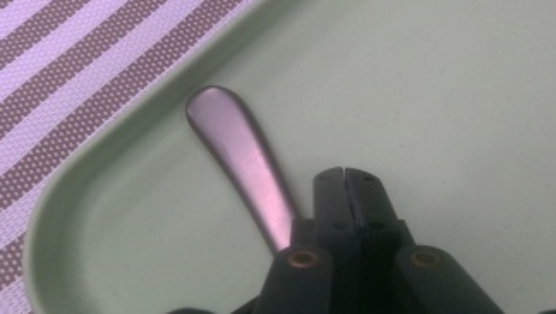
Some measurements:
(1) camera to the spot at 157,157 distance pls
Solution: About 124 millimeters.
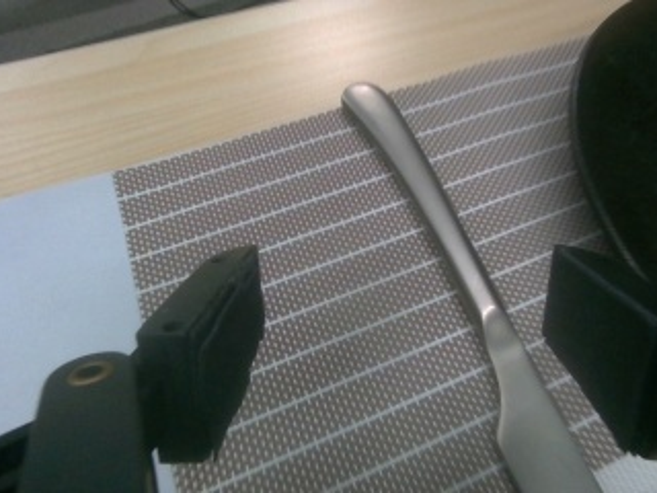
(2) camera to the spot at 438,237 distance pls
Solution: About 151 millimeters.
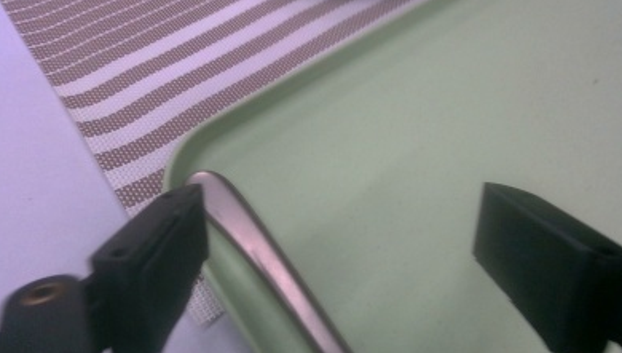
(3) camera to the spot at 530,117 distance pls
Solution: About 173 millimeters.
